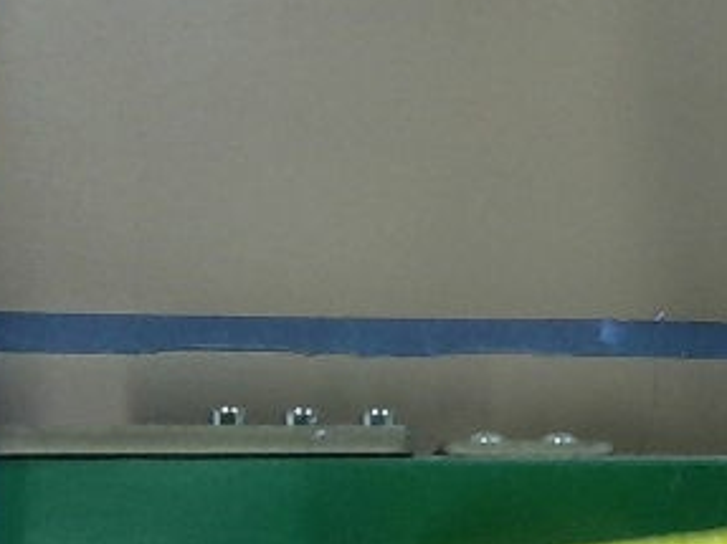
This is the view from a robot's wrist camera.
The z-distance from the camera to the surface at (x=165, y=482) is 212 mm.
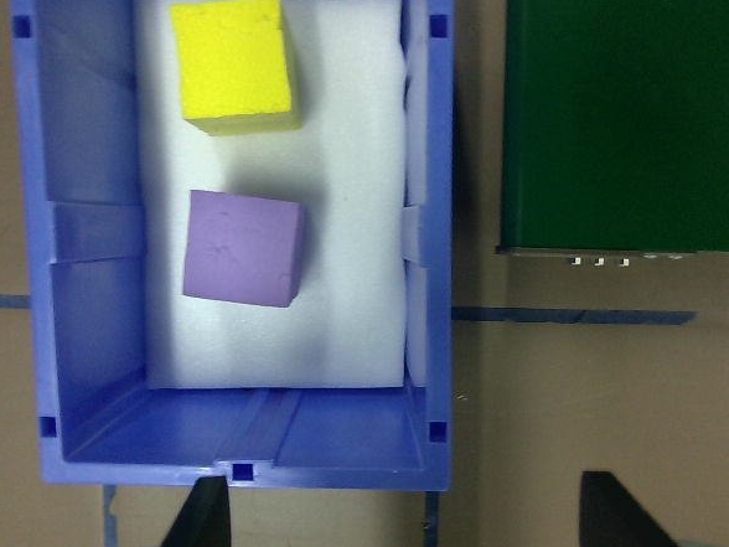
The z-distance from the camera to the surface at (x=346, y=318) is 369 mm.
